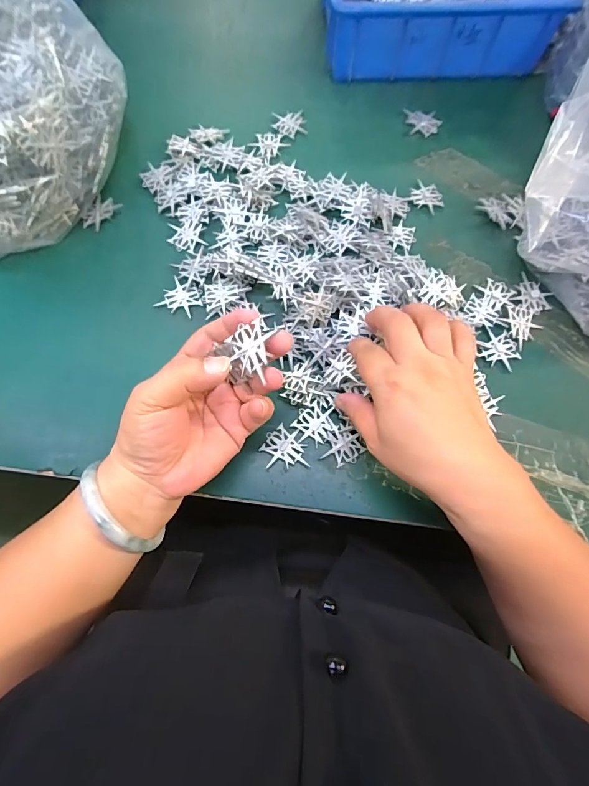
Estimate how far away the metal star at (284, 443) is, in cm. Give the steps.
Edges: (258, 449), (304, 449)
True size ~ 3.6 cm
Size in pixels = 304 - 258 = 46 px
Focal length ~ 400 px
Distance = focal length * true size / size in pixels = 400 * 3.6 / 46 = 31.3 cm
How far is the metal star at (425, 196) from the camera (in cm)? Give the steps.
Edges: (409, 191), (443, 203)
True size ~ 3.5 cm
Size in pixels = sqrt((443 - 409)**2 + (203 - 191)**2) = 36 px
Distance = focal length * true size / size in pixels = 400 * 3.5 / 36 = 38.9 cm
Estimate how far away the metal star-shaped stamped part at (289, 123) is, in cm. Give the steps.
Edges: (271, 125), (305, 125)
True size ~ 3.5 cm
Size in pixels = 305 - 271 = 34 px
Distance = focal length * true size / size in pixels = 400 * 3.5 / 34 = 41.2 cm
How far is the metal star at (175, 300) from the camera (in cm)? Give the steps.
Edges: (164, 290), (202, 305)
True size ~ 3.5 cm
Size in pixels = sqrt((202 - 164)**2 + (305 - 290)**2) = 41 px
Distance = focal length * true size / size in pixels = 400 * 3.5 / 41 = 34.1 cm
